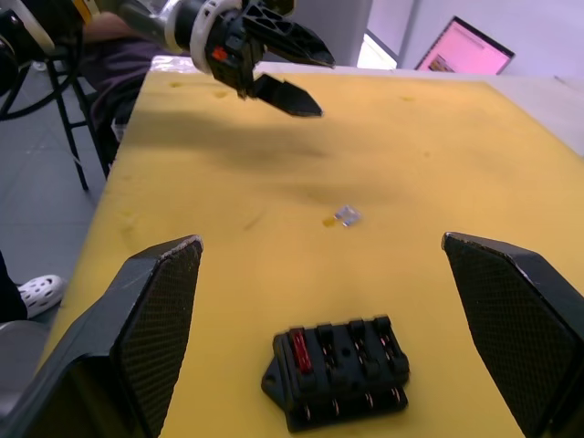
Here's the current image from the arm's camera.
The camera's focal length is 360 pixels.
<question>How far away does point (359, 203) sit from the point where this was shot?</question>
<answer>31.0 centimetres.</answer>
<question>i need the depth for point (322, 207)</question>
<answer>30.0 centimetres.</answer>
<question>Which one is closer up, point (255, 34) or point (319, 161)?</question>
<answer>Point (255, 34).</answer>
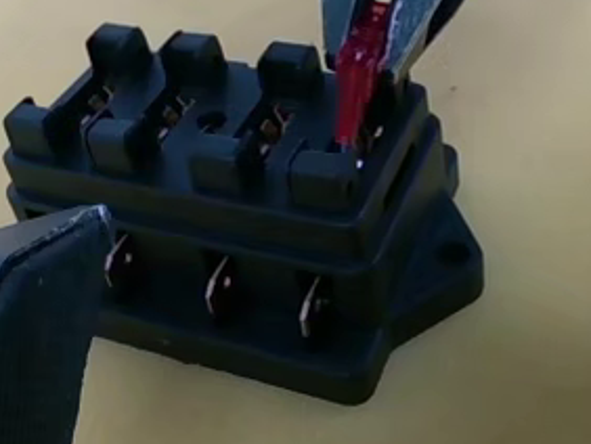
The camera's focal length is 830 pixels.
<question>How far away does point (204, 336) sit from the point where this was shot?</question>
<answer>12.7 centimetres.</answer>
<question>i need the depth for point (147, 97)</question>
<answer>13.2 centimetres.</answer>
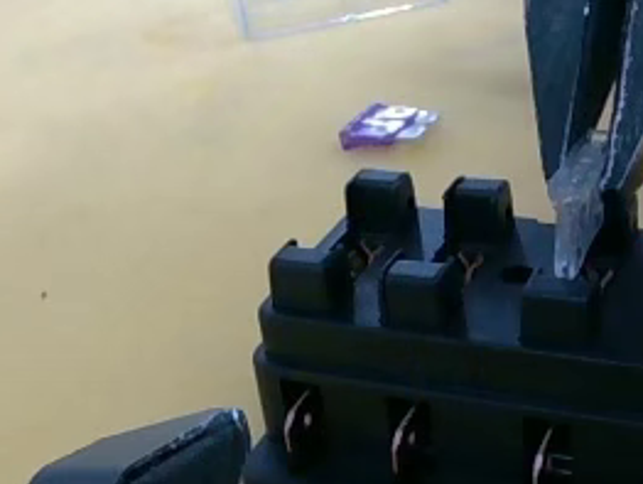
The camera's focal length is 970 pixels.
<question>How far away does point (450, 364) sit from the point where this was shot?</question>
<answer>11.8 centimetres.</answer>
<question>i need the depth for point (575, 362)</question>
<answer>10.9 centimetres.</answer>
